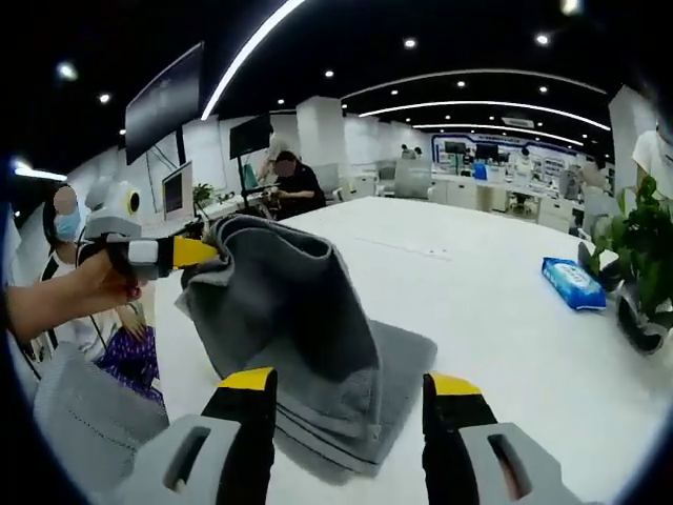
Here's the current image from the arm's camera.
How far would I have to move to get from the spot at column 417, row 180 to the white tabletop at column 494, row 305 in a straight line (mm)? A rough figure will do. Around 2269 mm, point to point.
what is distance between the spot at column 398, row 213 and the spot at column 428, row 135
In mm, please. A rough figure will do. 6255 mm
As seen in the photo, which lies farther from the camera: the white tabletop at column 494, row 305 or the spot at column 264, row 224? The white tabletop at column 494, row 305, I'd say.
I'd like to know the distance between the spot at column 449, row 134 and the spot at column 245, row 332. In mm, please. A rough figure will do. 7043 mm or so.
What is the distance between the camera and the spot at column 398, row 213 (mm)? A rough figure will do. 894 mm.
